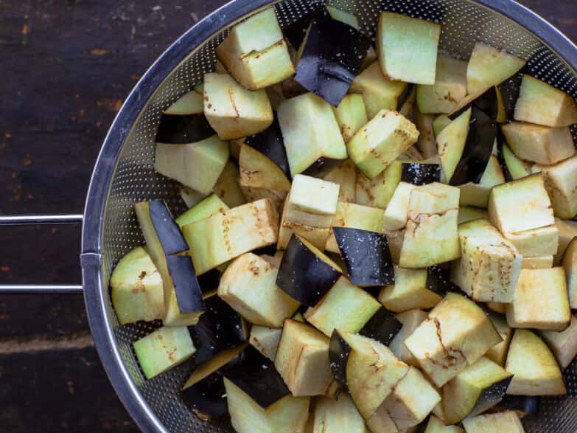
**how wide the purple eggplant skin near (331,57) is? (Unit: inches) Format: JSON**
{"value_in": 1.0}

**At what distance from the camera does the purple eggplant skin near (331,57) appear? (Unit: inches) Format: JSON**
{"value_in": 15.3}

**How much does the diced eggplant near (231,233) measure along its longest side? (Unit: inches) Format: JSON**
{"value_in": 1.5}

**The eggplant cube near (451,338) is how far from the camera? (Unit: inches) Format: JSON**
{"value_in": 15.1}

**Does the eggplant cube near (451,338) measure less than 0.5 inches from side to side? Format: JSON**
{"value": false}

